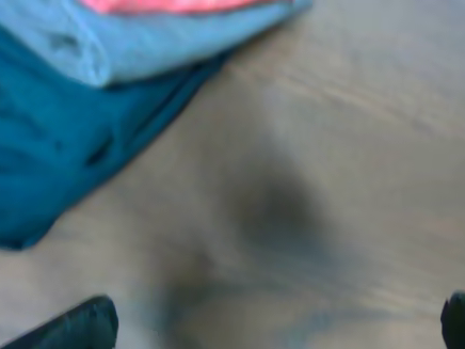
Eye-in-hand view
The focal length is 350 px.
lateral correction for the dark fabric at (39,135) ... left
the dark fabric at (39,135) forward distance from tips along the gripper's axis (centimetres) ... 12.3
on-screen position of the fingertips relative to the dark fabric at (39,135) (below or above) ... below
